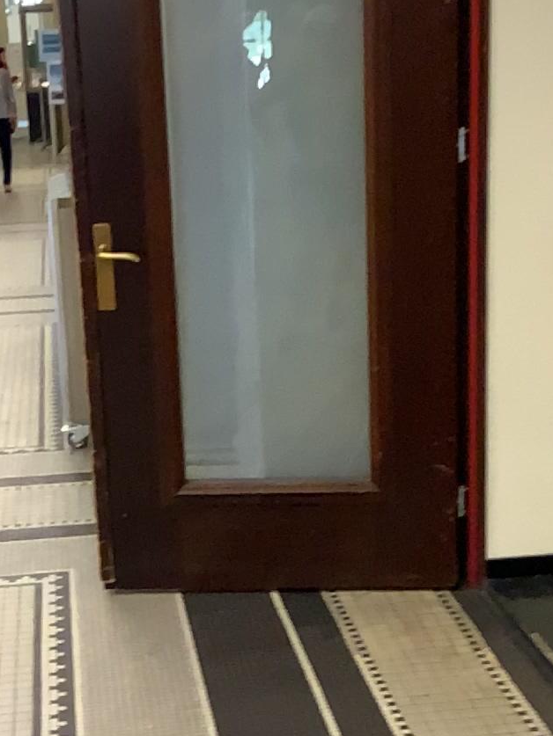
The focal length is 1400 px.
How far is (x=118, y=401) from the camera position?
12.7 ft

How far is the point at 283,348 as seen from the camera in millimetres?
4121

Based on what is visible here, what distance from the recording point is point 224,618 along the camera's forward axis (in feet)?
12.6

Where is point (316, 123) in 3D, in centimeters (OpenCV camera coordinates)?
(11, -68, 393)

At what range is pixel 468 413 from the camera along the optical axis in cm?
392

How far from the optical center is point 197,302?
13.4 feet

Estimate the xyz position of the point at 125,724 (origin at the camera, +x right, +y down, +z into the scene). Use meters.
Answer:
(-0.35, 0.83, 3.24)

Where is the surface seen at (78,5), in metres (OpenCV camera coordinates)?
(-0.52, -0.95, 3.68)

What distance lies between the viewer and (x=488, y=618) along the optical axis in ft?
12.7

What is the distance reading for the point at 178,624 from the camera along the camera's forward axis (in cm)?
380

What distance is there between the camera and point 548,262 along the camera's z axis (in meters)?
3.84

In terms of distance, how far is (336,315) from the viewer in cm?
407
